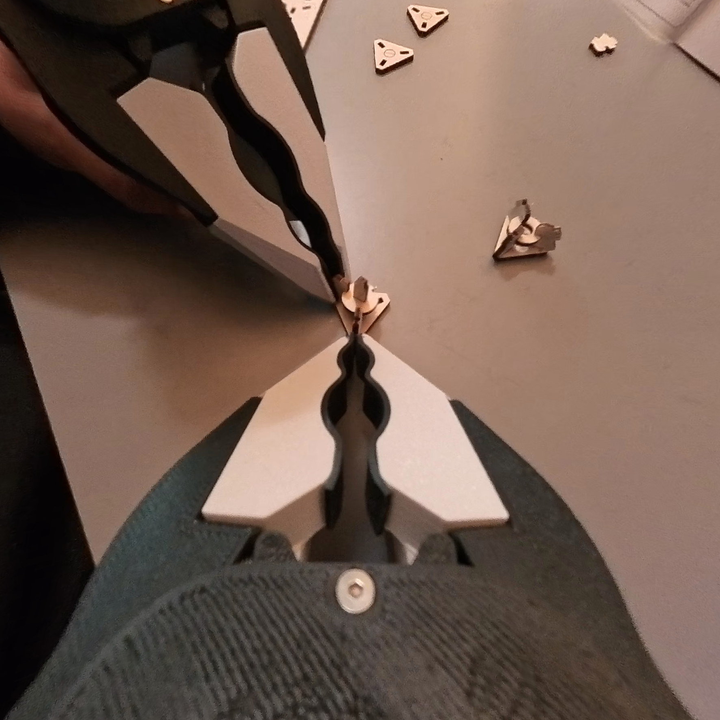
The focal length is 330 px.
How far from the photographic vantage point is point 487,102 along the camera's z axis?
214 millimetres

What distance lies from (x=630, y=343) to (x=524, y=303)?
0.175ft

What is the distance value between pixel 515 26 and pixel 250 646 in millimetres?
359

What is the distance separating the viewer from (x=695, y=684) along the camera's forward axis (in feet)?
0.39

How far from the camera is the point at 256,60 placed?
0.12 metres

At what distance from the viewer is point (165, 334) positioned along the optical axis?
16.6cm

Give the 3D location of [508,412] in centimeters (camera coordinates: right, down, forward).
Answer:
(6.9, 2.5, 15.2)

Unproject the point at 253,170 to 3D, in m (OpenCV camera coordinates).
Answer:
(-0.050, -0.089, 0.154)

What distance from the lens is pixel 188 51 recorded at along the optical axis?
12.2cm

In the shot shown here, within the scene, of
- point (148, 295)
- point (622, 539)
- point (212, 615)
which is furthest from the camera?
point (148, 295)

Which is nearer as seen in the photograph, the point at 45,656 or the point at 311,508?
the point at 311,508

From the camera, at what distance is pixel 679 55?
22.6 cm

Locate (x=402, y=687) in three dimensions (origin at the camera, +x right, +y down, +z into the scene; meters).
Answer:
(0.005, 0.041, 0.040)

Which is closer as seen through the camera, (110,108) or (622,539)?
(110,108)

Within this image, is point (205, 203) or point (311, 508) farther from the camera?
point (205, 203)

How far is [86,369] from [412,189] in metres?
0.20

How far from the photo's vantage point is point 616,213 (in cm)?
18.7

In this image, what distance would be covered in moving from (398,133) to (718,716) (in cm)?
30.4

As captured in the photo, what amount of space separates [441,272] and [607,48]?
0.21 m

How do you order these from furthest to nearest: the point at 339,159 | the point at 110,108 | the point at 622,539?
1. the point at 339,159
2. the point at 622,539
3. the point at 110,108

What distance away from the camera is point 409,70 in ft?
0.74

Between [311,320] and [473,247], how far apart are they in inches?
3.84

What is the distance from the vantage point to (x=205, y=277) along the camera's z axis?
176 mm
